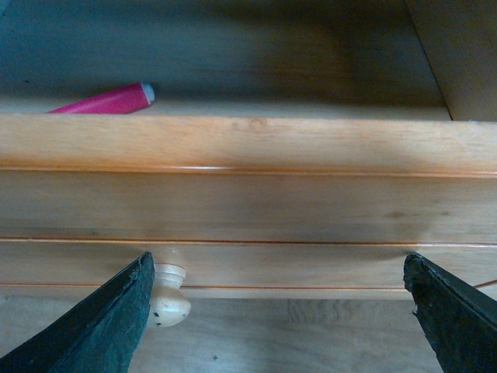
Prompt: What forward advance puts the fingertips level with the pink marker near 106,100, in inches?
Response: 4.8 inches

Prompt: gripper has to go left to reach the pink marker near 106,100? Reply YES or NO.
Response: YES

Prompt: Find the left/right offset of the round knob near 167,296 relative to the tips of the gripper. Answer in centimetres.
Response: 3.5 centimetres to the left

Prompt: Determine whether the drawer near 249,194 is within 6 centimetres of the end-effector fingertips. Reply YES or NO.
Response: YES

